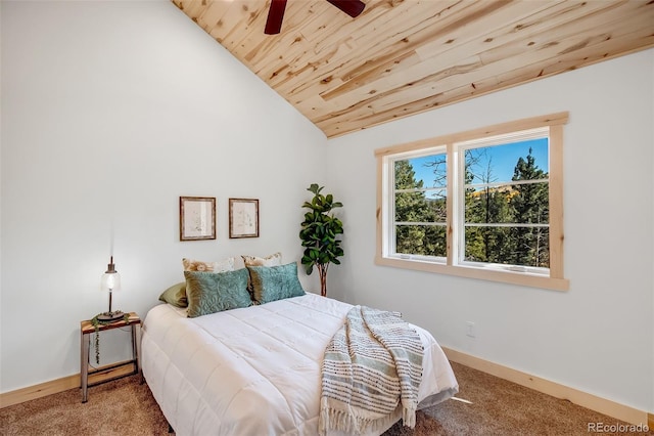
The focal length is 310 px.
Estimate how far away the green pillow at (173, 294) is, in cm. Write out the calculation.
Edge pixels: (158, 298), (187, 298)
Real span ≈ 25.6 cm
Apparent span = 187 − 158 = 29 px
Distance from the camera = focal length × real span / apparent span = 310 × 25.6 / 29 = 273.7 cm
